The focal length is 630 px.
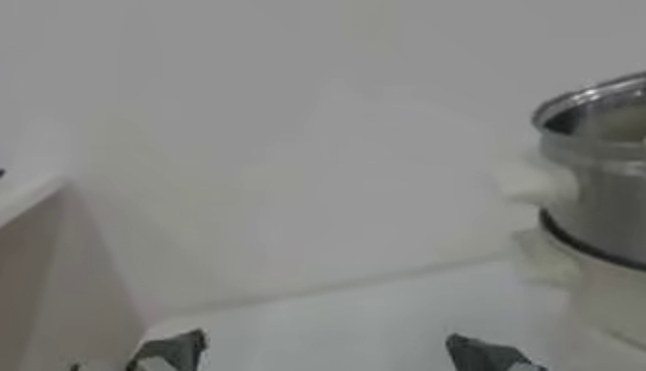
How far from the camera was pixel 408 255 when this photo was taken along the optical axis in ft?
2.511

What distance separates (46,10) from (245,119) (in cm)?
25.9

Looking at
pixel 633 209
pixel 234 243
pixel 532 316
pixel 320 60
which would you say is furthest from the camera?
pixel 234 243

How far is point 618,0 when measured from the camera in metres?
0.689

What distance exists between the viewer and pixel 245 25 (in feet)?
2.321

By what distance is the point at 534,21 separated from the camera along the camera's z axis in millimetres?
697

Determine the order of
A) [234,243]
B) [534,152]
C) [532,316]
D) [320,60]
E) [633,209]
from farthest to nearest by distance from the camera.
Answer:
[234,243]
[320,60]
[532,316]
[534,152]
[633,209]

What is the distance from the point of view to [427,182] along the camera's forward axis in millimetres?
744

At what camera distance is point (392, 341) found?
2.057 feet

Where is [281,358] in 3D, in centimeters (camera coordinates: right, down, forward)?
(-4.2, 17.6, 63.8)

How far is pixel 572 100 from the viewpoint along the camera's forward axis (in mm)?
509

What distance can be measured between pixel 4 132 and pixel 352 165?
0.421 metres

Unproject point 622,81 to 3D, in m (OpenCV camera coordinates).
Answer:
(0.248, -0.086, 0.527)

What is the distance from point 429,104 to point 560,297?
252 millimetres

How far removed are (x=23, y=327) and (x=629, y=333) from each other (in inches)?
28.25

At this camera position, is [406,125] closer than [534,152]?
No

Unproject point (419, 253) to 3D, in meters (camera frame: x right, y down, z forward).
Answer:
(0.116, 0.082, 0.764)

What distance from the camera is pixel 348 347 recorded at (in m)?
0.634

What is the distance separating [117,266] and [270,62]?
0.319 meters

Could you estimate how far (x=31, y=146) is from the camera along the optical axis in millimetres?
749

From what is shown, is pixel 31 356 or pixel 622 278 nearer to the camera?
pixel 622 278

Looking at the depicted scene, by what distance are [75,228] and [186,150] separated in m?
0.176

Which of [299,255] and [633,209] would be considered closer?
[633,209]
